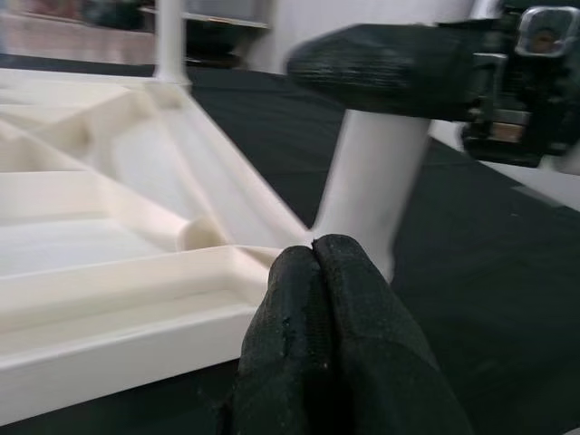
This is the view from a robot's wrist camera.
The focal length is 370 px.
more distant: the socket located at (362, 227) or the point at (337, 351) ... socket located at (362, 227)
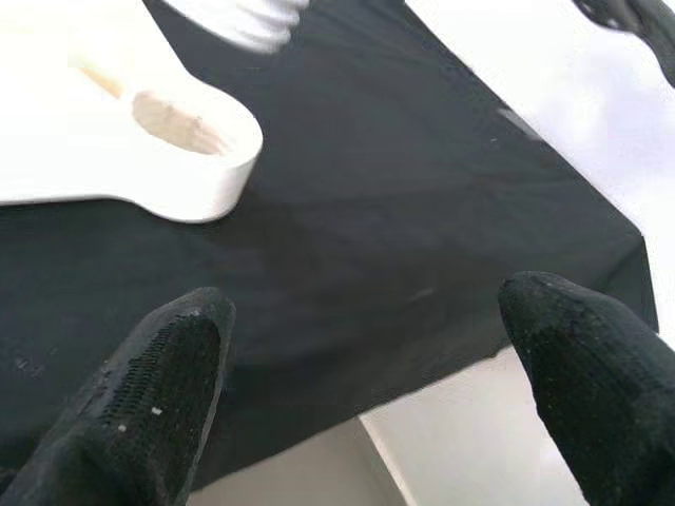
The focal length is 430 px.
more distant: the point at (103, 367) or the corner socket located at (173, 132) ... corner socket located at (173, 132)
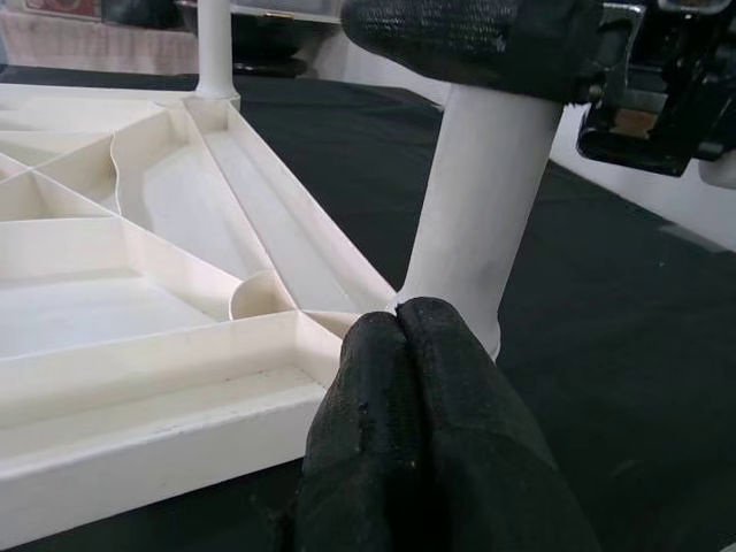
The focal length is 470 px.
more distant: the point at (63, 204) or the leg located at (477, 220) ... point at (63, 204)
